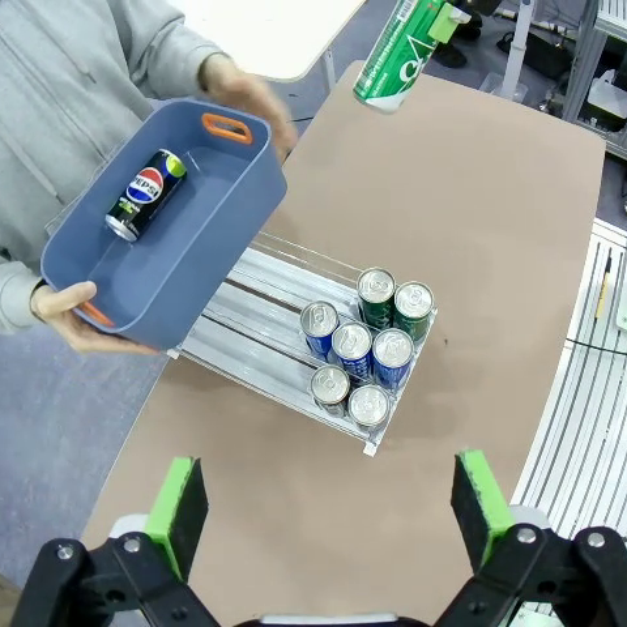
Operator: Which would need a smaller patch of clear table to be put down, the dark slim metal can located at column 413, row 297 or the blue rectangular plastic tub located at column 213, row 229?
Robot: The dark slim metal can.
Operator: Which one is the better candidate to cover up the other by being placed over it, the dark slim metal can located at column 413, row 297 or the blue rectangular plastic tub located at column 213, row 229?
Robot: The blue rectangular plastic tub.
